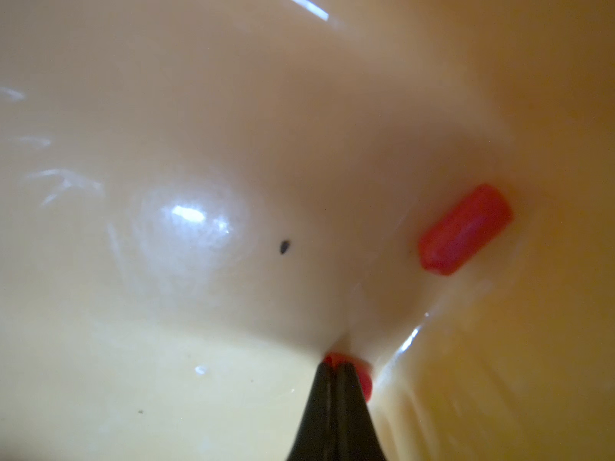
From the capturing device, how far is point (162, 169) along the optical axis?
0.221 feet

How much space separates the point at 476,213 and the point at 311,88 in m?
0.056

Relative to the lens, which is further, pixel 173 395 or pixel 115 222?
pixel 173 395

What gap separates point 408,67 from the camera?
0.198 ft

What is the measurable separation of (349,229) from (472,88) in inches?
1.85

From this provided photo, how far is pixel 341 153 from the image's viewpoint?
0.068 m

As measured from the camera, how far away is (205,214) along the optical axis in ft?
0.235

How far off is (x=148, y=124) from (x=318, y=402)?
8.0cm

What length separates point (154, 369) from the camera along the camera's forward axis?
0.308 feet

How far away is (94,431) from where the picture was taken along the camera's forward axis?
108 millimetres

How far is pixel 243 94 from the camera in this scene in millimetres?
62

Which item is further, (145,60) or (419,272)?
(419,272)

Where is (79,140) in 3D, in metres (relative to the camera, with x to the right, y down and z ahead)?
(-0.052, -0.019, 0.064)

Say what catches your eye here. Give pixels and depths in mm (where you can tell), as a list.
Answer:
- loose sleeve (463, 229): 73 mm
- held sleeve (364, 379)

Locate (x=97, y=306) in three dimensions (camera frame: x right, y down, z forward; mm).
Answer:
(-62, 21, 83)

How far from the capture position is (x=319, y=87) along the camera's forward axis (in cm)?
6.2

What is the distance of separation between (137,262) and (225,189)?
0.033 metres
